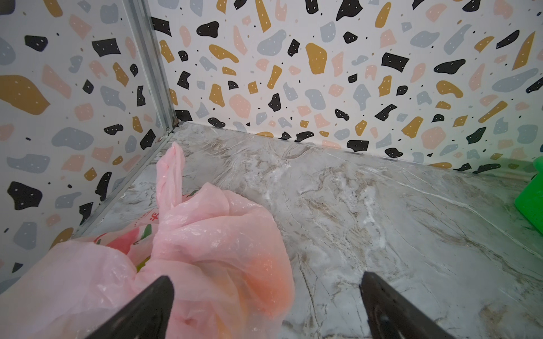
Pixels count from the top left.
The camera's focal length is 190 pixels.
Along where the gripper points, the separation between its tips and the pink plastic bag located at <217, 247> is 76 mm.
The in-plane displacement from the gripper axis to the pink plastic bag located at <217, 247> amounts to 50 mm left and 56 mm down.
